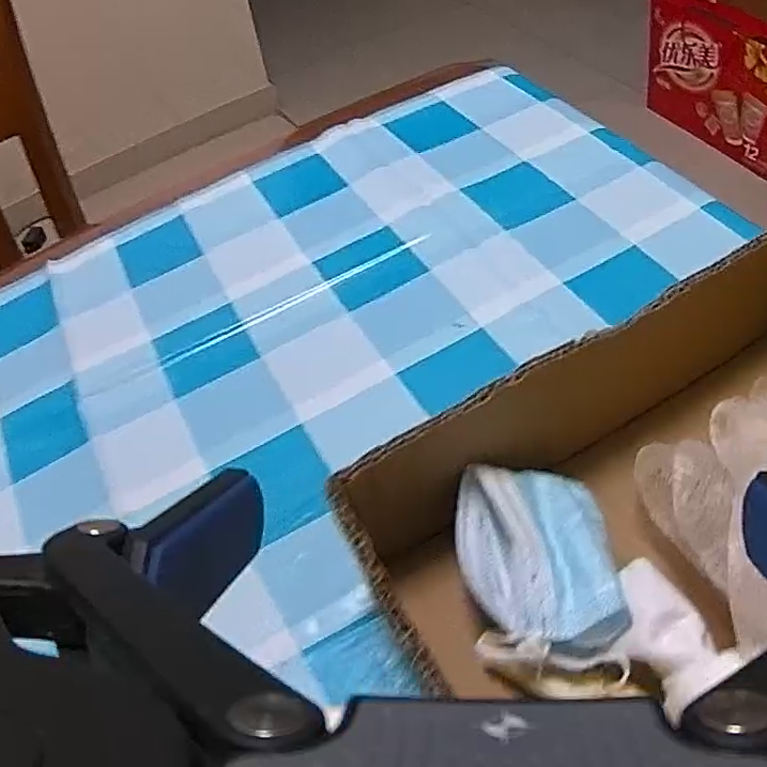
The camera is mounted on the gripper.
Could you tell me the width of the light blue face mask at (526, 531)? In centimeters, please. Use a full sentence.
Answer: To fit around the light blue face mask at (526, 531), the fingers should spread 5.4 centimeters.
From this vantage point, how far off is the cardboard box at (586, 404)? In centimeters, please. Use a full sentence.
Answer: The estimated depth of the cardboard box at (586, 404) from the camera is 33.9 centimeters.
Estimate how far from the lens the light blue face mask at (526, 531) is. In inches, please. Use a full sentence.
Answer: In this image, the depth of the light blue face mask at (526, 531) is roughly 11.3 inches.
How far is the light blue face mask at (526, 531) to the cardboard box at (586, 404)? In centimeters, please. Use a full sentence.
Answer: Measured point to point, the light blue face mask at (526, 531) and the cardboard box at (586, 404) are 7.0 centimeters apart.
